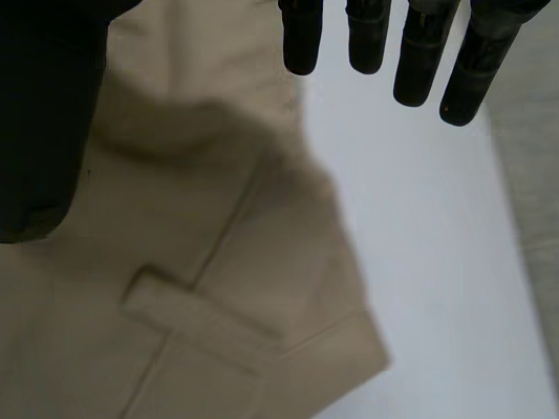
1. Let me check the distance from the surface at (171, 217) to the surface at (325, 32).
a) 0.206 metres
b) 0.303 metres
b
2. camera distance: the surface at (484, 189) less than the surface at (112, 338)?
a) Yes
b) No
b
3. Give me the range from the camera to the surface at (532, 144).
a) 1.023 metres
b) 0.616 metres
b
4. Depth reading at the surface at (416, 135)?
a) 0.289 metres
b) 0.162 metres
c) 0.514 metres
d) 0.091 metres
c
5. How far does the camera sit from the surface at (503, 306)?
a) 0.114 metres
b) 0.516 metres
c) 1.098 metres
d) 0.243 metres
b
